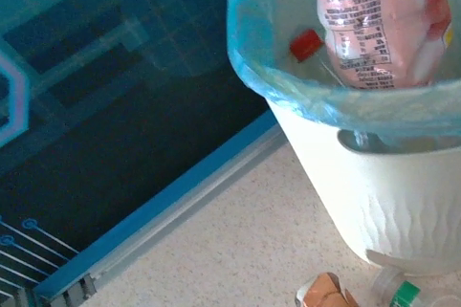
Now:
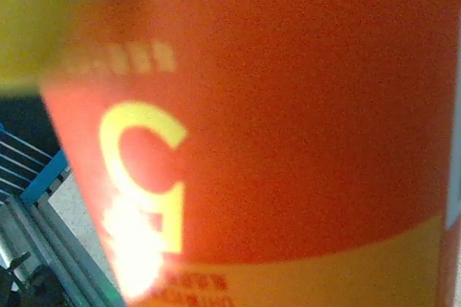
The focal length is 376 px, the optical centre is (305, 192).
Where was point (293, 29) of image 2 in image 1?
out of view
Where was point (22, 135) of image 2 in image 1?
[54, 230]
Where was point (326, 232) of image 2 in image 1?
out of view
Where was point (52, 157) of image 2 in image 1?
[79, 251]
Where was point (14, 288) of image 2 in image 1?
out of view
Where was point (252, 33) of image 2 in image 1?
out of view
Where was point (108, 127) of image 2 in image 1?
out of view
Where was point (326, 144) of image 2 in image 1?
out of view
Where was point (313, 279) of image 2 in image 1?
out of view
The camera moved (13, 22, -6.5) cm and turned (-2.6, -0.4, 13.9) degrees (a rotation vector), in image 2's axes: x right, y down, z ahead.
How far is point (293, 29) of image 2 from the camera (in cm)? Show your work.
Match in image 1: out of view, so can't triangulate
Depth ≈ 3.8 cm
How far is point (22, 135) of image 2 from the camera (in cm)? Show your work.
Match in image 1: (54, 230)
Lens distortion: small
Corrected for the turn = (54, 230) rotated by (2.6, 0.4, -13.9) degrees = (74, 271)
Disparity in y = 271 - 135 = 136 px
Pixels from centre = 271 - 192 = 79 px
Depth = (focal length * move down - pixels from centre * move ahead) / disparity = (376 * 22 - 79 * (-6.5)) / 136 = (8272 - (-513.5)) / 136 = 8785.5 / 136 = 64.6 cm
